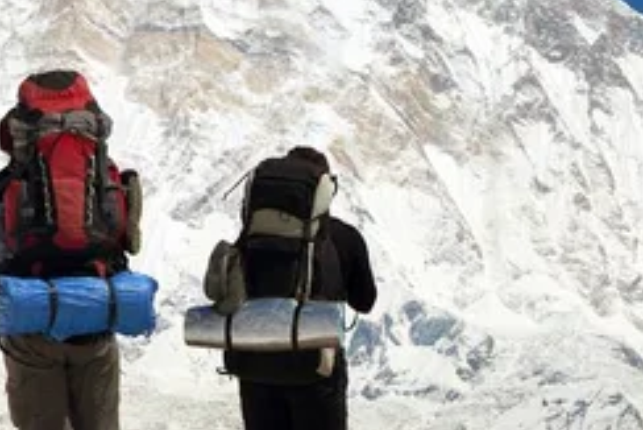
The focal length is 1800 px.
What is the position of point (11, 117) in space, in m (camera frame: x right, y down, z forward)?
(-2.66, -0.84, 15.39)

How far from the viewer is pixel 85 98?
1570 centimetres

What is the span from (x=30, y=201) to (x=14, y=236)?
34cm

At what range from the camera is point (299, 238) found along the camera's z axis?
16217mm

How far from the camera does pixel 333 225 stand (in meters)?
16.6

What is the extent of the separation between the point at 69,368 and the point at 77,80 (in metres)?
2.53

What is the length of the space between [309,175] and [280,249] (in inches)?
28.2

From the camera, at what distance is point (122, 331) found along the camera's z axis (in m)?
15.7

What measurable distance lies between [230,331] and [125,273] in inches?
43.6

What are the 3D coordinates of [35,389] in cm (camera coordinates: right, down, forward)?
(-249, 151, 1557)

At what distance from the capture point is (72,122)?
15.3m

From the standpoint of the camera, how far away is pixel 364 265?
54.4 ft

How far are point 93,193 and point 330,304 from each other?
232cm

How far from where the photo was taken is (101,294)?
49.7 ft

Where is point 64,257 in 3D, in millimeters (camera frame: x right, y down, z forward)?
(-2193, 360, 15299)

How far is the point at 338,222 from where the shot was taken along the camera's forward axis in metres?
16.7

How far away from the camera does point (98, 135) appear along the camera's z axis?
50.6 ft

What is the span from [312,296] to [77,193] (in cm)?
241
